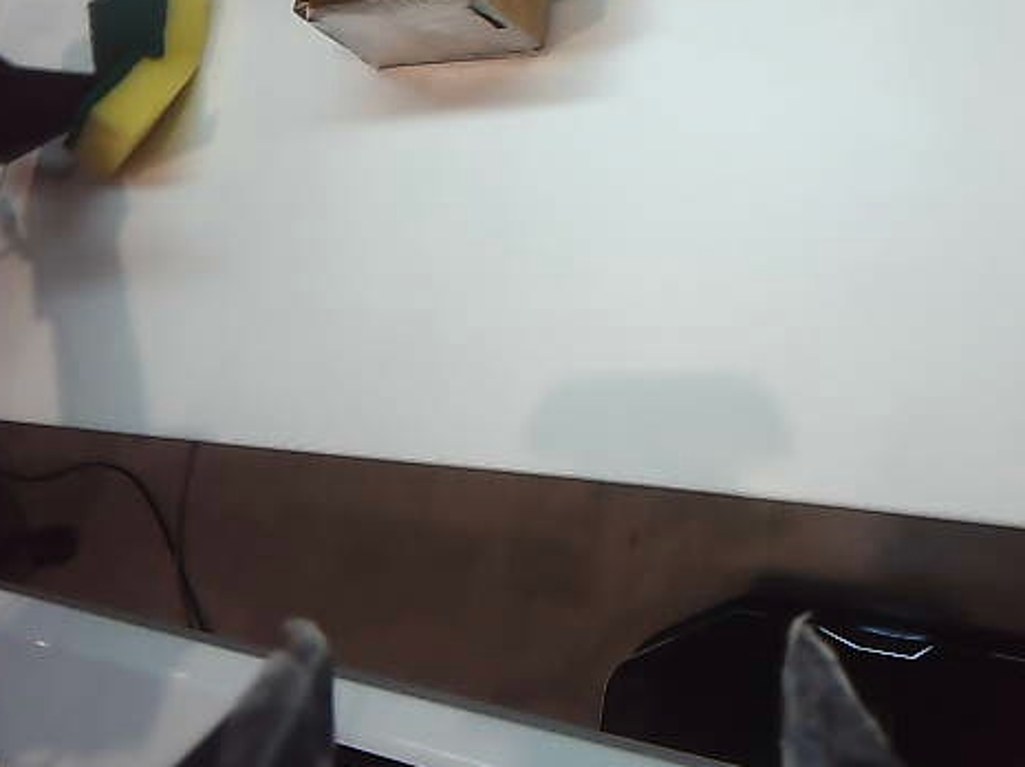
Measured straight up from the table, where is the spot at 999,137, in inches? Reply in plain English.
Its height is 0.0 inches.
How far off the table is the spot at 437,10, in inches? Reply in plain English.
Its height is 1.6 inches.
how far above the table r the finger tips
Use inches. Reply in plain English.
The tips are 9.3 inches up.
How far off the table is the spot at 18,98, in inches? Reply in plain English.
Its height is 2.3 inches.
